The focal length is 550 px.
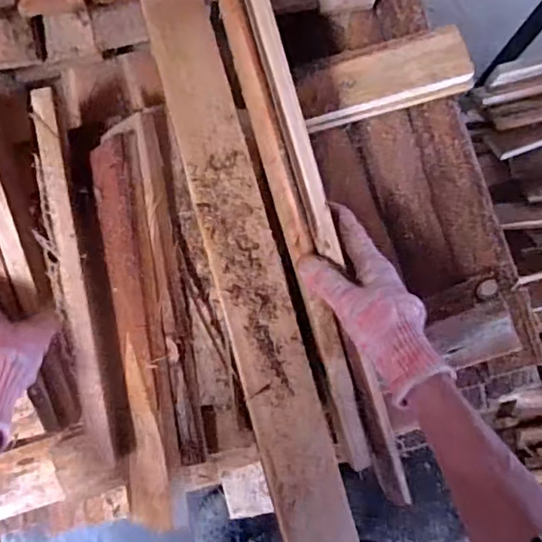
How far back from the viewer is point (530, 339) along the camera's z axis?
61.8 cm

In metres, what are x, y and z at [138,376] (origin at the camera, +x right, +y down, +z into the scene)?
(-0.122, 0.096, 0.497)

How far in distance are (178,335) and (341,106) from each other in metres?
0.31

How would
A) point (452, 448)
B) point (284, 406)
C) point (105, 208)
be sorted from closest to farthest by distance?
point (452, 448) < point (284, 406) < point (105, 208)

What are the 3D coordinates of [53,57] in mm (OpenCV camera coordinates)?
(-238, -232, 596)

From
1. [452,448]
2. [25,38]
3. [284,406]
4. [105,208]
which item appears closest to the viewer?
[452,448]

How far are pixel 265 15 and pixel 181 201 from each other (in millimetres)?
187

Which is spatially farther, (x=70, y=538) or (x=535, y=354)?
(x=70, y=538)

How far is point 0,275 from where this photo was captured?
0.50 meters

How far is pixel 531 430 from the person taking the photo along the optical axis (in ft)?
3.83

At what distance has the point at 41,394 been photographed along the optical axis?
1.629 ft

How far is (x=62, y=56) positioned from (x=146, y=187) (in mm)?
201

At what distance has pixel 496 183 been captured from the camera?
1.05 meters

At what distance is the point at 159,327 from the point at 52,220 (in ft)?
0.45

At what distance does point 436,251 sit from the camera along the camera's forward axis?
0.62m

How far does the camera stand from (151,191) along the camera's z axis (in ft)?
1.73

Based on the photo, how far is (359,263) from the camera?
485 millimetres

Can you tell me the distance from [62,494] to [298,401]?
264 mm

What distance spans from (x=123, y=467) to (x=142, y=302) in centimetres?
15.7

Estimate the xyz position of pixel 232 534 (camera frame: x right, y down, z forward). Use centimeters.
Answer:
(-8.0, 55.4, 113.5)

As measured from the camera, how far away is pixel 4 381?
413 mm

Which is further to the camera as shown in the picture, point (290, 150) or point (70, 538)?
point (70, 538)

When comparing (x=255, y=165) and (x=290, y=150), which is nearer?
(x=290, y=150)
